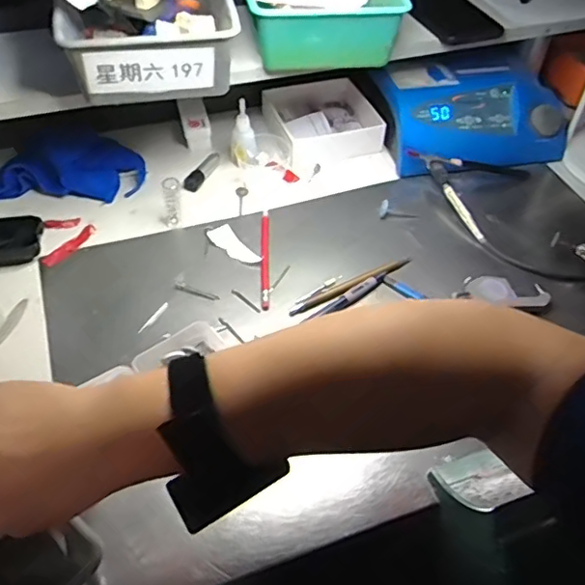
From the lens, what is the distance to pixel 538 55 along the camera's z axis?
0.783 metres

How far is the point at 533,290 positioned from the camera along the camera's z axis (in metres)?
0.584

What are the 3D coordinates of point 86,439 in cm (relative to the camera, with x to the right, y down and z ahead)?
(-10.3, 7.3, 28.6)

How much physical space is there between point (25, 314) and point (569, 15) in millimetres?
755

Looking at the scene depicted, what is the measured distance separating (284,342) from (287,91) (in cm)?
56.4

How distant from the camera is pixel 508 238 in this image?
0.655 metres

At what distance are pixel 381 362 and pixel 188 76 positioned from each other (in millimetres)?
365

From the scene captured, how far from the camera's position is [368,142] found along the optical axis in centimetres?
74.2

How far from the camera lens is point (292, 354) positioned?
312mm

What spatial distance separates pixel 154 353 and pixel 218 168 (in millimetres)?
291

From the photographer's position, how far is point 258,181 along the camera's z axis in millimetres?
706

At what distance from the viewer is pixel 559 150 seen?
2.459ft

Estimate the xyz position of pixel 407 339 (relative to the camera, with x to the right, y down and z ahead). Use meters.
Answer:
(0.061, 0.025, 0.306)

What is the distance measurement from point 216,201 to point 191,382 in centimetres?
40.3

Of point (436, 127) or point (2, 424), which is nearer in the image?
point (2, 424)

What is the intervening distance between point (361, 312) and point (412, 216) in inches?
14.20

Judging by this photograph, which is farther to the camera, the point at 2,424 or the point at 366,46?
the point at 366,46

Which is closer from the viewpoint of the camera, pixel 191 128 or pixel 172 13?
pixel 172 13

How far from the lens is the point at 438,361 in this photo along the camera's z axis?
0.977 feet

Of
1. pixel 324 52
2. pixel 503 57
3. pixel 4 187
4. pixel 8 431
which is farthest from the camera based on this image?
pixel 503 57

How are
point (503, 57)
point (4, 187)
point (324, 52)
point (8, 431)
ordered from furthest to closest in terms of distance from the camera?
point (503, 57) > point (4, 187) > point (324, 52) > point (8, 431)

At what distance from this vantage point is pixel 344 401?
0.303 metres

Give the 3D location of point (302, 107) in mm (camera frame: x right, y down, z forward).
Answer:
(14, -253, 787)
